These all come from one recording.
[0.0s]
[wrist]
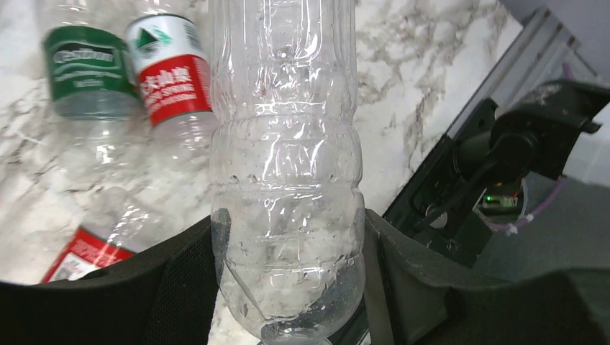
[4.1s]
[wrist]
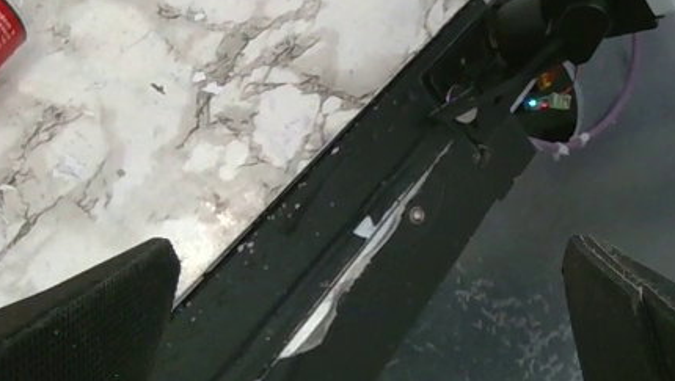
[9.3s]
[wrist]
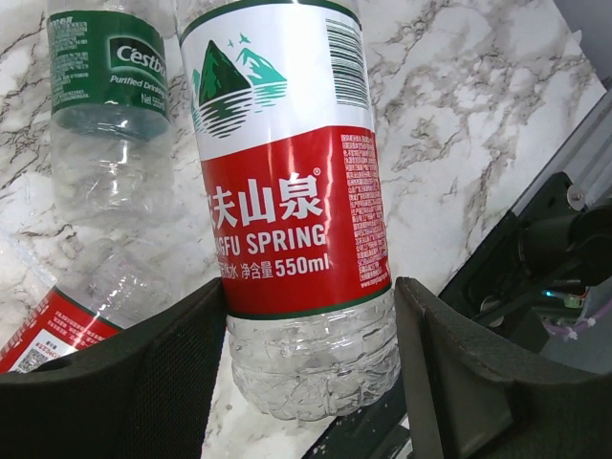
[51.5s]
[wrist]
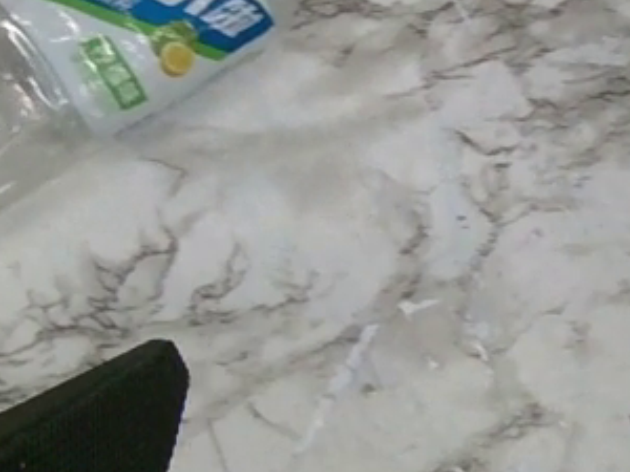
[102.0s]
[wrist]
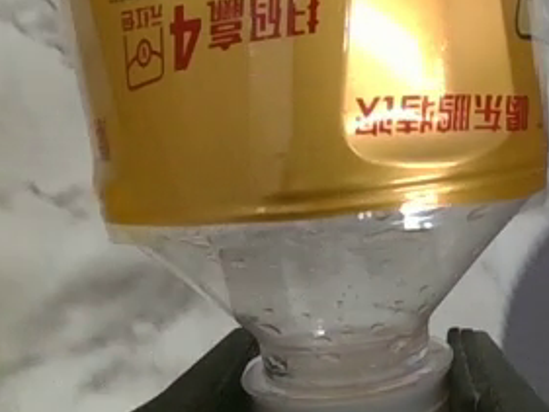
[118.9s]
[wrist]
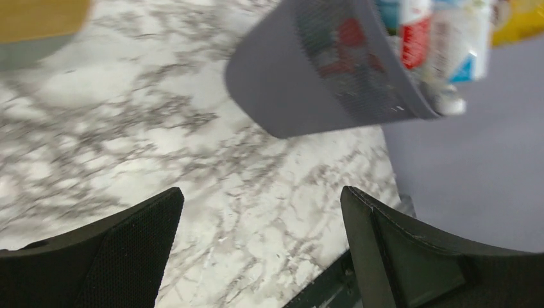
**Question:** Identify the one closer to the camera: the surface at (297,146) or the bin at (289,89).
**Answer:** The bin at (289,89).

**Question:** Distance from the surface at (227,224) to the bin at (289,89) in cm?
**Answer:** 24.5 centimeters.

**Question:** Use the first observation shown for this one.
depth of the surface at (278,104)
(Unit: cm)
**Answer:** 10.2 centimeters.

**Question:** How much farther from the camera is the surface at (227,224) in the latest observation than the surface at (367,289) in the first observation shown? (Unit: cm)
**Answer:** 35.0 centimeters.

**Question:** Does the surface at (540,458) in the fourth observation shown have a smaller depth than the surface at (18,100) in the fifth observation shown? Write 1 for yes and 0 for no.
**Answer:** 0

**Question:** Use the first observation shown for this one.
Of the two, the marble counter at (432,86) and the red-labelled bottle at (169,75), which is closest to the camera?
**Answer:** The red-labelled bottle.

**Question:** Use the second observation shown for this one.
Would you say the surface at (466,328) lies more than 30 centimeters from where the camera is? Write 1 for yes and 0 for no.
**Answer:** 1

